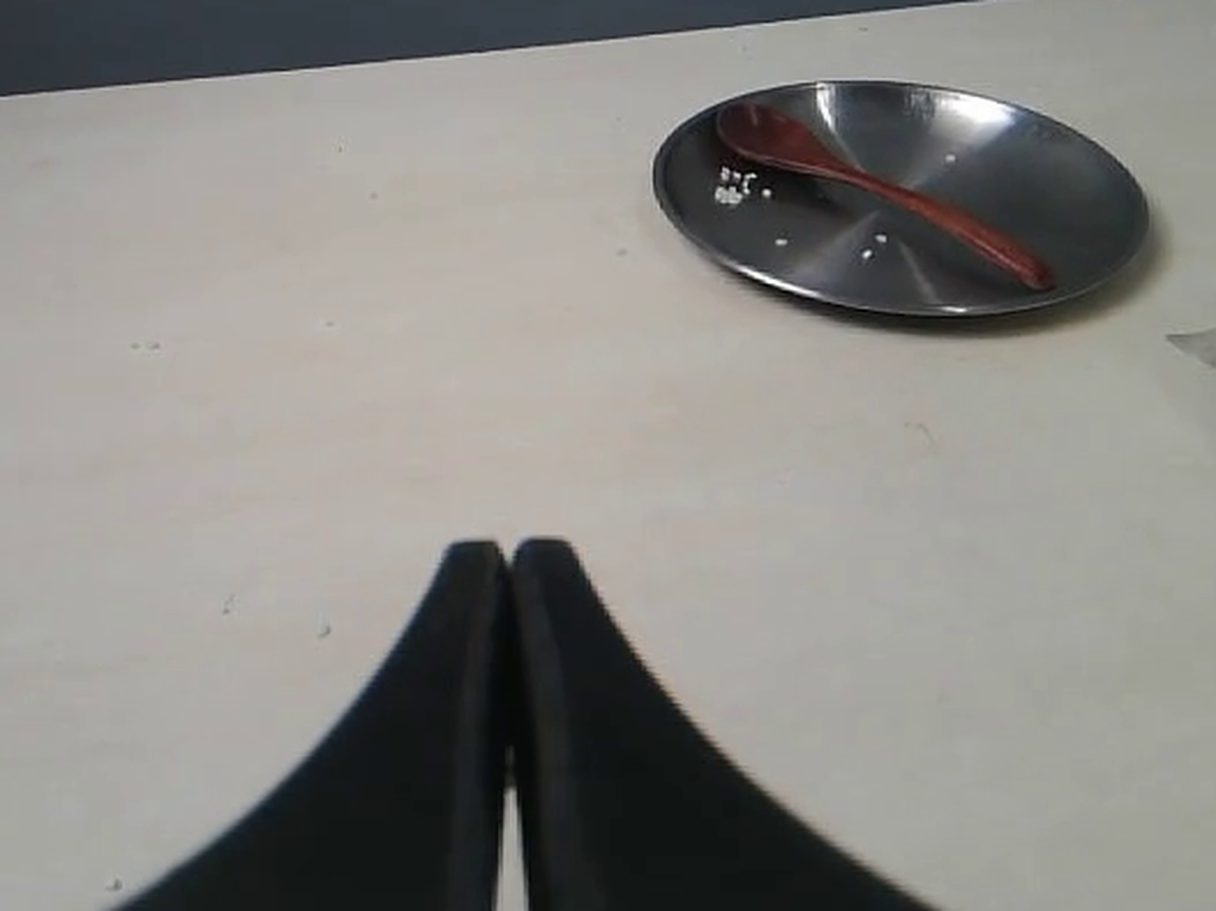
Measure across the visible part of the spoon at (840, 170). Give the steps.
True size: about 16.2 cm
Edge pixels: (719, 115), (1044, 263)
Size in pixels = sqrt((1044 - 719)^2 + (263 - 115)^2) = 357 px
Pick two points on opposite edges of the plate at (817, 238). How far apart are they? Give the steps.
True size: about 19.5 cm
Edge pixels: (658, 198), (1143, 198)
Size in pixels = 1143 - 658 = 485 px
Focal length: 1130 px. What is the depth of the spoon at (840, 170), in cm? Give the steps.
Distance = focal length * true size / size in pixels = 1130 * 16.2 / 357 = 51.3 cm
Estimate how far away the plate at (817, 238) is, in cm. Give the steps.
Distance = focal length * true size / size in pixels = 1130 * 19.5 / 485 = 45.4 cm
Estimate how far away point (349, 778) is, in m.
0.074
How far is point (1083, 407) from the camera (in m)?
0.386
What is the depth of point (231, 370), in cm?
42.1
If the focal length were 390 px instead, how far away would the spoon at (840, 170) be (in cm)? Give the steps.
Distance = focal length * true size / size in pixels = 390 * 16.2 / 357 = 17.7 cm
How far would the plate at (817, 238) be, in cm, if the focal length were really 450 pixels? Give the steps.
Distance = focal length * true size / size in pixels = 450 * 19.5 / 485 = 18.1 cm
